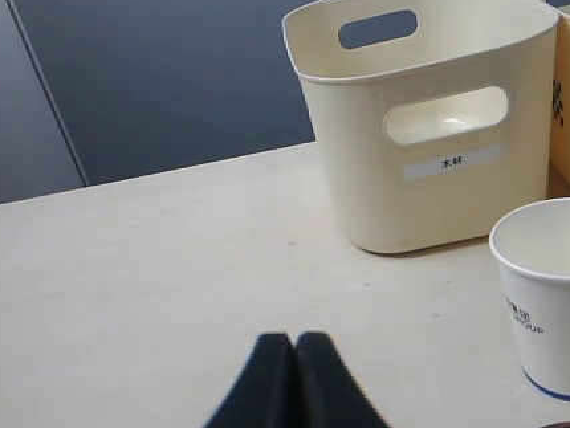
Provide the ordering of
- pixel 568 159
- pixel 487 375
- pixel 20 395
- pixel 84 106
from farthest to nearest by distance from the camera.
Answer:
1. pixel 84 106
2. pixel 568 159
3. pixel 20 395
4. pixel 487 375

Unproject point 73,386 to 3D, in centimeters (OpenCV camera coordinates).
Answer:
(-14.6, 11.9, 45.5)

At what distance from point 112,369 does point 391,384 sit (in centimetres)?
19.9

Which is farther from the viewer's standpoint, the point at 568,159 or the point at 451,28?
the point at 451,28

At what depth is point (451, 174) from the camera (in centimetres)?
47.6

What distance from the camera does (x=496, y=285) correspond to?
1.505 feet

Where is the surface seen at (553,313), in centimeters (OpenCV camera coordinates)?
(13.3, 4.9, 32.7)

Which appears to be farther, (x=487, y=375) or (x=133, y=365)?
(x=133, y=365)

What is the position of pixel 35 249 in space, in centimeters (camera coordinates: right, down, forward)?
(-24.8, 3.5, 65.0)

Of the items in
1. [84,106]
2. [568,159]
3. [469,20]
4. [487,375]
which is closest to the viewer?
[487,375]

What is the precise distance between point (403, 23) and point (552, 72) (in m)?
0.284

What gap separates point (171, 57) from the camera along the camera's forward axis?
3.342 ft

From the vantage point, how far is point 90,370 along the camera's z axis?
467mm

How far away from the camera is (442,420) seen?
0.365 m

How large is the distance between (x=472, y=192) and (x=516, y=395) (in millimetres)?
166

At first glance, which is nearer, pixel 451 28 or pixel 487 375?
pixel 487 375

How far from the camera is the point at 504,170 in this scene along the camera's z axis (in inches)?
18.96

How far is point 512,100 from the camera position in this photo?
17.95 inches

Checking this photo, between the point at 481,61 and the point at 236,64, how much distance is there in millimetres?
637

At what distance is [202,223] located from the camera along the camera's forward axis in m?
0.627

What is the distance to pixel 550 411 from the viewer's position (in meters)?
0.355

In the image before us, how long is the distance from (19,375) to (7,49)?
0.684 meters

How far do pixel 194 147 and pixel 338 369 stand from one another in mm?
1014
